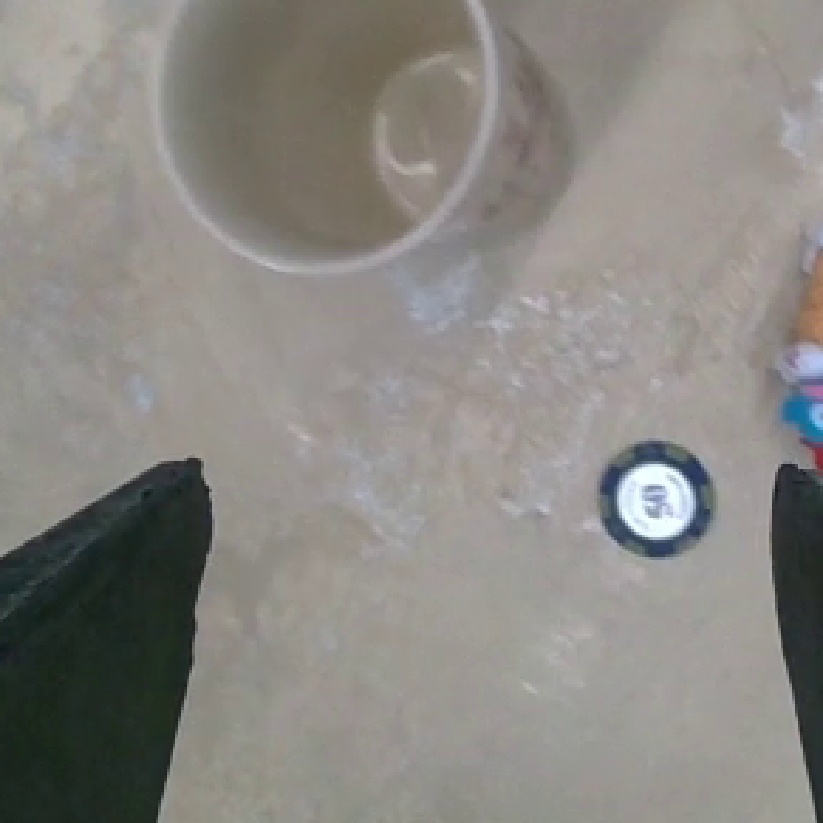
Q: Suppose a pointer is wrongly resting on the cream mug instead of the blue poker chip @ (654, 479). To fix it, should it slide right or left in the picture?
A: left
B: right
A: B
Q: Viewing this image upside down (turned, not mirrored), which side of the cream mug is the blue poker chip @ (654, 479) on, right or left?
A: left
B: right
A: A
